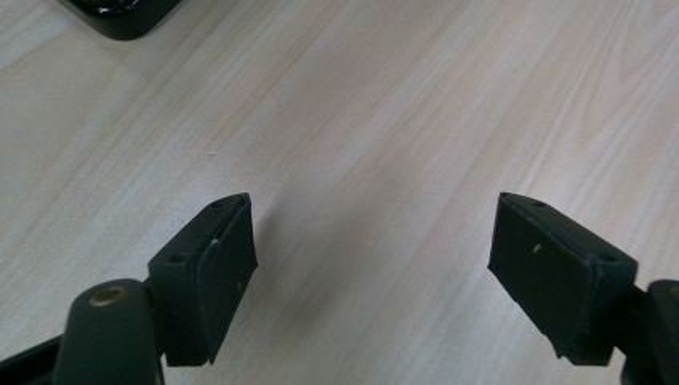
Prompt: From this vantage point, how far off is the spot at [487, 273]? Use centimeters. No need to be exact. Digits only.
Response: 14

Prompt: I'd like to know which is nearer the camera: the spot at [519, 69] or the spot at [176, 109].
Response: spot at [176, 109]

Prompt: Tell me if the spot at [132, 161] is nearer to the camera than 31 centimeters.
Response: Yes

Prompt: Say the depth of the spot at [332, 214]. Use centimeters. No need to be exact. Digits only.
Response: 13

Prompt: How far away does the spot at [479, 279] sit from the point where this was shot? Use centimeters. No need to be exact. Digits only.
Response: 14

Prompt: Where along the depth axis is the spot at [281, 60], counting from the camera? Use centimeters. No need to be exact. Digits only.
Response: 14

